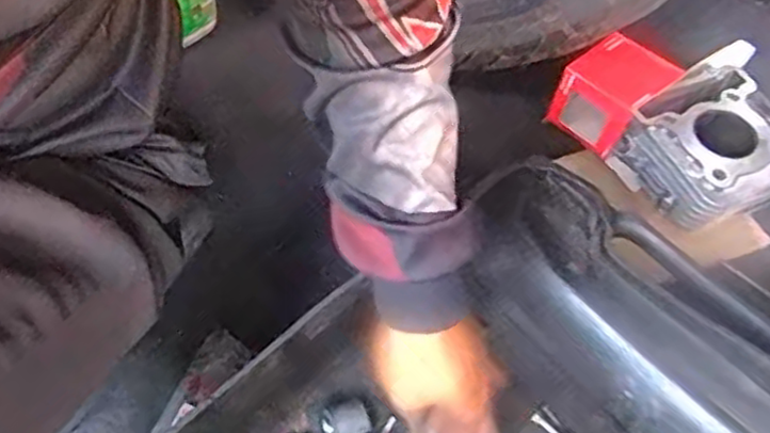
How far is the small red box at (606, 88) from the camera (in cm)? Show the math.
Opposite edges: (646, 47), (566, 133)
True size: about 11.3 cm
Size in pixels = sqrt((646 - 566)^2 + (133 - 47)^2) = 117 px
Focal length: about 710 px
Depth = focal length * true size / size in pixels = 710 * 11.3 / 117 = 68.6 cm
